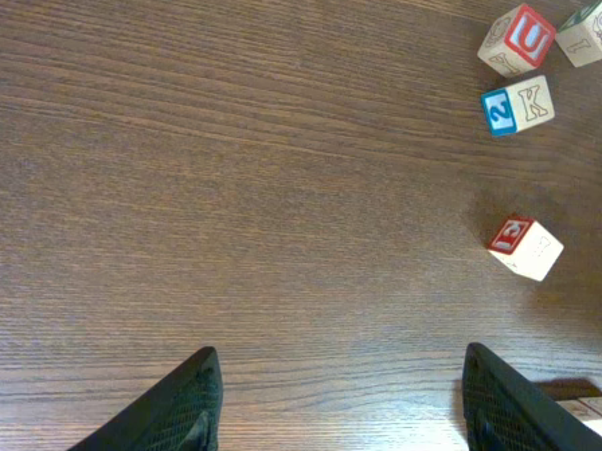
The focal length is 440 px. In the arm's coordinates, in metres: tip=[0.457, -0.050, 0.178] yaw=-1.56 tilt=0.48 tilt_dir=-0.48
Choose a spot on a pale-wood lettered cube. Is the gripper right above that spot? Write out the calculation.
Pale-wood lettered cube: pixel (512, 51)
Going straight down, the gripper lands at: (272, 257)
Error right in the image ≈ 0.147 m
Error up in the image ≈ 0.132 m
Image right, in the arm's axes = (cos(yaw), sin(yaw)) = (cos(-1.56), sin(-1.56)) = (0.011, -1.000)
Image up, in the arm's axes = (-sin(yaw), cos(yaw)) = (1.000, 0.011)
Move = error right * image right + error up * image up = 0.147 * (0.011, -1.000) + 0.132 * (1.000, 0.011) = (0.134, -0.146) m
Goal = tip + move = (0.457, -0.050) + (0.134, -0.146) = (0.591, -0.196) m
Length of the move = sqrt(0.134^2 + (-0.146)^2) = 0.198 m
Lined up (within 0.02 m)? 0.198 >= 0.02, so no
